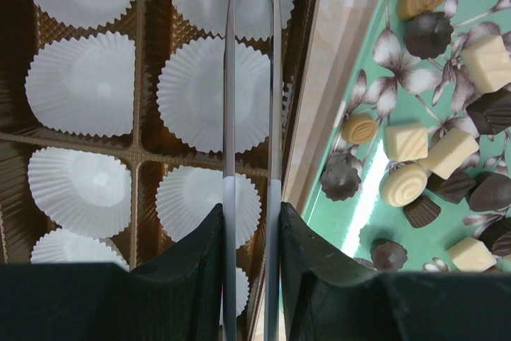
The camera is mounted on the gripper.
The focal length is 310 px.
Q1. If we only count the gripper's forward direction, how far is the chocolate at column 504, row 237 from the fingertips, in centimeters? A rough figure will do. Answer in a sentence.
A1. Looking down the gripper's axis, the fingertips are behind the chocolate at column 504, row 237 by 4 cm.

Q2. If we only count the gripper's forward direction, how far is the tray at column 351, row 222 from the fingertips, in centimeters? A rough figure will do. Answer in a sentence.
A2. Looking down the gripper's axis, the fingertips are behind the tray at column 351, row 222 by 5 cm.

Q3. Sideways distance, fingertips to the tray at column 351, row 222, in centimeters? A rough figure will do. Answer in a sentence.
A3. The off-center distance of the tray at column 351, row 222 from the gripper centerline is 8 cm right.

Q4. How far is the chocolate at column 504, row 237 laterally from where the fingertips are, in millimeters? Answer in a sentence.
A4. Relative to the jaws, the side-to-side position of the chocolate at column 504, row 237 is 203 mm right.

